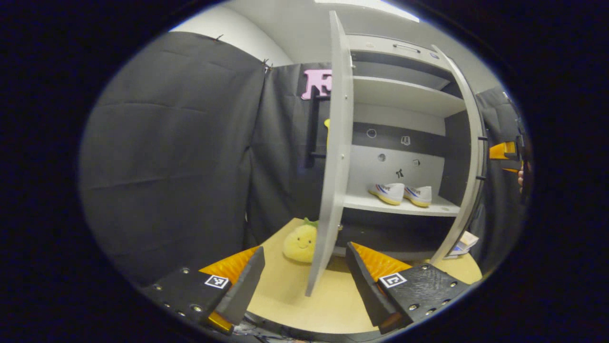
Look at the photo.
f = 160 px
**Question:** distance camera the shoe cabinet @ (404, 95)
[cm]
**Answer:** roughly 42.1 centimeters

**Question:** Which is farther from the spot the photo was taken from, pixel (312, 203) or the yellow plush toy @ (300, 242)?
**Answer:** pixel (312, 203)

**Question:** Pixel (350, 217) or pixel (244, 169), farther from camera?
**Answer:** pixel (244, 169)

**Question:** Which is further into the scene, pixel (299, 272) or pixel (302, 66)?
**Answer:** pixel (302, 66)

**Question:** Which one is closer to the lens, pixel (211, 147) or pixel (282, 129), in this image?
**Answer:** pixel (211, 147)

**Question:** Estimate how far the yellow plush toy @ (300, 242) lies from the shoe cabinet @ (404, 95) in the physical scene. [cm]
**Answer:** roughly 81.9 centimeters

